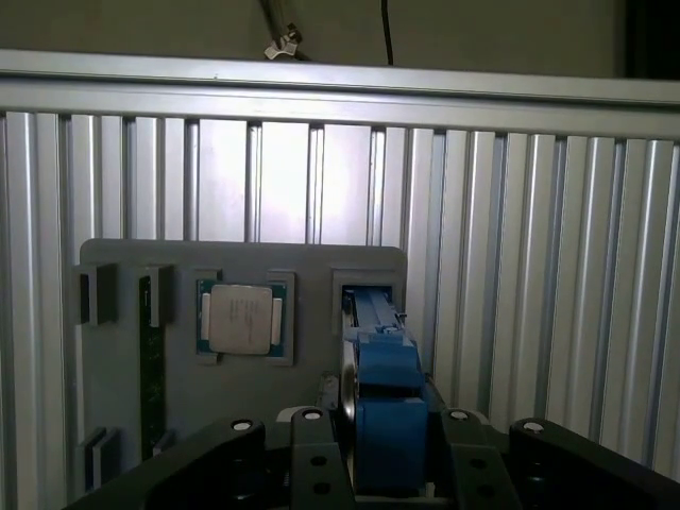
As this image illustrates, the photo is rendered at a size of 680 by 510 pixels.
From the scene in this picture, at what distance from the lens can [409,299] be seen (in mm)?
277

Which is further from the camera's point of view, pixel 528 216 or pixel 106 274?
pixel 528 216

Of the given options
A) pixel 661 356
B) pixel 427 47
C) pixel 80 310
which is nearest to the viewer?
pixel 80 310

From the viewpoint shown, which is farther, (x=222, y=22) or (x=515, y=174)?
(x=222, y=22)

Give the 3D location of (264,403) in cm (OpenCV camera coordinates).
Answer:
(-5.0, 9.3, 27.3)

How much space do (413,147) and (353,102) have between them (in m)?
0.05

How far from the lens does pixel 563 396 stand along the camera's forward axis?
0.938 feet

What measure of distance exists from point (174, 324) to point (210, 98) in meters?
0.14

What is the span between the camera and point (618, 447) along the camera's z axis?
29.0 centimetres

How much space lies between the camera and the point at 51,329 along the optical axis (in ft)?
0.89

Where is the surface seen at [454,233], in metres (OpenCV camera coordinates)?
(0.074, -0.018, 0.274)

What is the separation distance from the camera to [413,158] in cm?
26.9

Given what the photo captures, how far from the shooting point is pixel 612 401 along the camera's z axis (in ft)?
0.94

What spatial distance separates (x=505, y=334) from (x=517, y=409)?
5.4cm

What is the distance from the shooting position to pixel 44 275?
10.59 inches

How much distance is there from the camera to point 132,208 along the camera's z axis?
0.882ft

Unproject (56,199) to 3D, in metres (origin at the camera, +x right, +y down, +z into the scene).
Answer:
(-0.181, -0.039, 0.265)

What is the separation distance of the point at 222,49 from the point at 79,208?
2.443ft

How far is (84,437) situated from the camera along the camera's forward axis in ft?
0.92

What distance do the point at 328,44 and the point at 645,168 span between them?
0.76 m

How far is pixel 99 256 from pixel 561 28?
98.1cm

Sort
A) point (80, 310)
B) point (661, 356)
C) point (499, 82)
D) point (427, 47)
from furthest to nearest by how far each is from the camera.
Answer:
point (427, 47), point (661, 356), point (499, 82), point (80, 310)

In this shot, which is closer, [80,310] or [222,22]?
[80,310]
